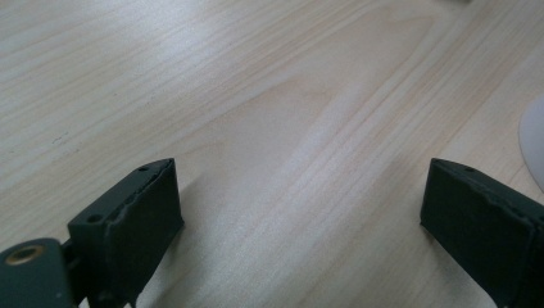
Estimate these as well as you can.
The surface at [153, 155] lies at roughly 11.3 centimetres from the camera.
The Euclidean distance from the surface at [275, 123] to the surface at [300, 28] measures 6.2 centimetres.
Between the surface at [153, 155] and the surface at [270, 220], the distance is 5.4 centimetres.
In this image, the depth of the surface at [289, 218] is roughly 10.1 centimetres.
